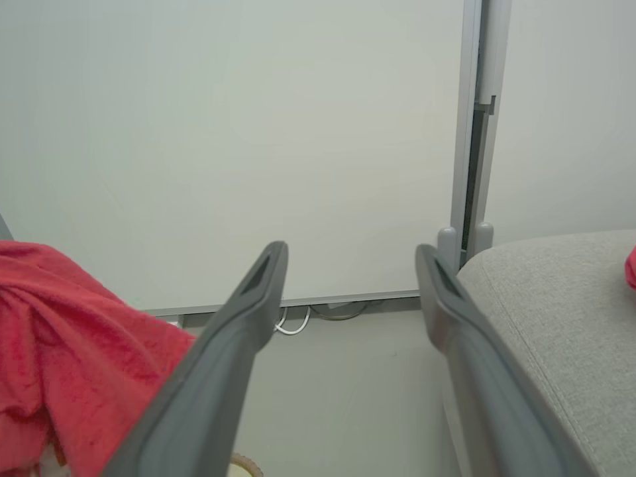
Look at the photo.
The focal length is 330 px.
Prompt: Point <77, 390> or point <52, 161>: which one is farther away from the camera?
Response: Point <52, 161>.

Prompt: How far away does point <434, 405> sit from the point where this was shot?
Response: 57.5 centimetres.

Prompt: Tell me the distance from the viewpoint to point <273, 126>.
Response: 59.6 centimetres.

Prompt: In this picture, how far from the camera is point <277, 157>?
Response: 62.1 centimetres.

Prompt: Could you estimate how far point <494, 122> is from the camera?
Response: 56.2 centimetres.

